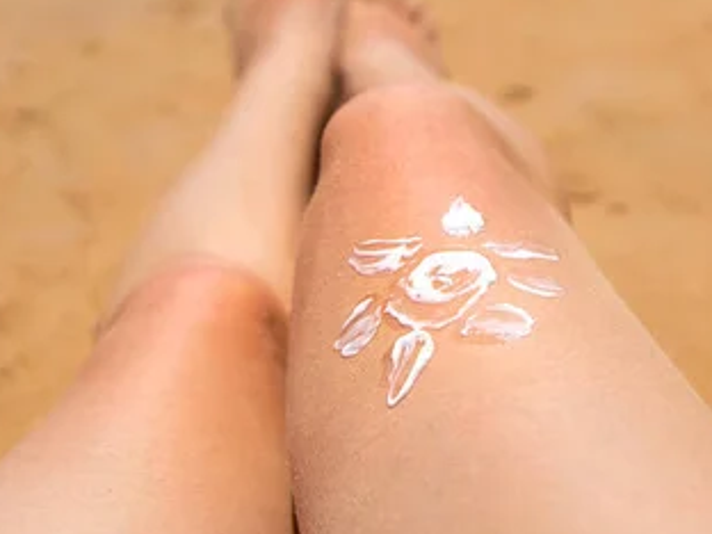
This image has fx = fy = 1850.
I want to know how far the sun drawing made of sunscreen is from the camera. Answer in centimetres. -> Roughly 77.8 centimetres
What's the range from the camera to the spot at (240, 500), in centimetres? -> Roughly 79.0 centimetres
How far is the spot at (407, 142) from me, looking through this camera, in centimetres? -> Roughly 85.2 centimetres
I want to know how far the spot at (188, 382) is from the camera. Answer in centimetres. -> Roughly 81.6 centimetres
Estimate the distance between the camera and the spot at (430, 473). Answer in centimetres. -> Roughly 72.3 centimetres
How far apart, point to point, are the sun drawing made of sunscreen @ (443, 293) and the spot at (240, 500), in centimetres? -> Roughly 12.5 centimetres
